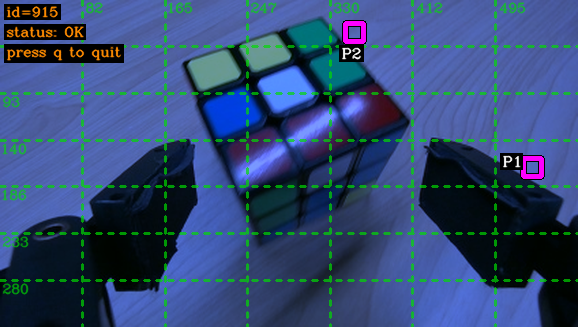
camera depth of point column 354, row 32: 19 centimeters.
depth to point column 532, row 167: 14 centimeters.
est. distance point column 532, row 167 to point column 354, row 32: 13 centimeters.
